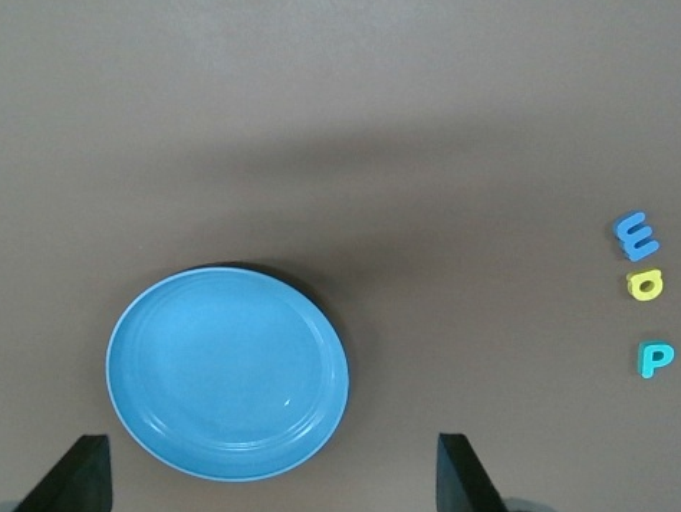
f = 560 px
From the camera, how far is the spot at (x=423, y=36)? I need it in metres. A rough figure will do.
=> Looks like 0.39 metres.
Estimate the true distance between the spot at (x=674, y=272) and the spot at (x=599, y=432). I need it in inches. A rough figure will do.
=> They're about 6 inches apart.
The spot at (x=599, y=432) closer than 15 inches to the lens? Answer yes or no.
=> no
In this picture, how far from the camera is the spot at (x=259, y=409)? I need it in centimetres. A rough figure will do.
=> About 48 centimetres from the camera.
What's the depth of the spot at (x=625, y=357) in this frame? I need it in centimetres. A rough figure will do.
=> Depth: 48 centimetres.
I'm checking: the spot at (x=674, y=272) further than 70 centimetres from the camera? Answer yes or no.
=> no
